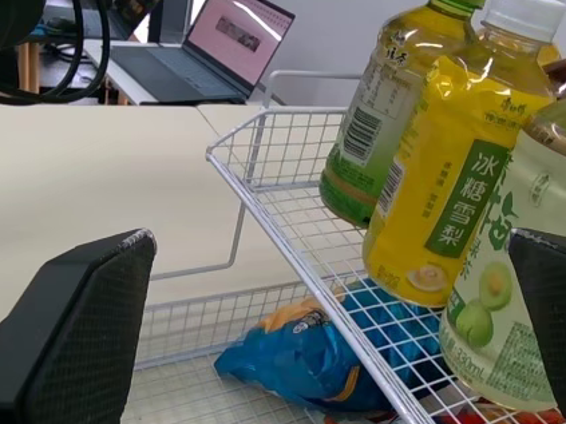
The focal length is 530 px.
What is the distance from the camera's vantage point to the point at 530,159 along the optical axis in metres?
0.183

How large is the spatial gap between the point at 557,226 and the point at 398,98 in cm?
11.5

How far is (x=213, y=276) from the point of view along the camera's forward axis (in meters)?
0.459

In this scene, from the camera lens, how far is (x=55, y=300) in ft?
0.227

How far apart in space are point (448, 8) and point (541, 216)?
0.124 m

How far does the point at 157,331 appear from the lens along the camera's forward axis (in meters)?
0.396

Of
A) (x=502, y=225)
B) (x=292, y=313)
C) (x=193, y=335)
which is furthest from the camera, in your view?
(x=193, y=335)

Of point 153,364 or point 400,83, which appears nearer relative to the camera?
point 400,83

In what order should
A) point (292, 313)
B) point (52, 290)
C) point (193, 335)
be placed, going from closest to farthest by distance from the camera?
point (52, 290) → point (292, 313) → point (193, 335)

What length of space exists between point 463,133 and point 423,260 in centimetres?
6.3

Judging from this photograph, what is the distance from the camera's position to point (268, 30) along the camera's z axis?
1183 mm

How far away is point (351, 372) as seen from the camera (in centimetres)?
29.0

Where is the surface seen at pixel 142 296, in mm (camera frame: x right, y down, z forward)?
(-26, 15, 98)

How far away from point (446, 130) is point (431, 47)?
58mm

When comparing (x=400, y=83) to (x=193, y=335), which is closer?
(x=400, y=83)

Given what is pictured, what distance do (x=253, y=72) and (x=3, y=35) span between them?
3.134ft

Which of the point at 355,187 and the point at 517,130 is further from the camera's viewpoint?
the point at 355,187

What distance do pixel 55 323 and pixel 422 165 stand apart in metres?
0.191

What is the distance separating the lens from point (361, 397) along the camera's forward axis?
0.301 metres

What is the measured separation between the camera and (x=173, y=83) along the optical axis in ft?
3.773

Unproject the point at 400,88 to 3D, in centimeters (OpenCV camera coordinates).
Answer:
(6.0, -6.3, 26.3)

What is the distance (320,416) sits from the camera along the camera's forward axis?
13.02 inches

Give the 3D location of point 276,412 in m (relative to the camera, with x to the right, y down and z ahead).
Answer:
(-0.004, 0.134, 0.354)
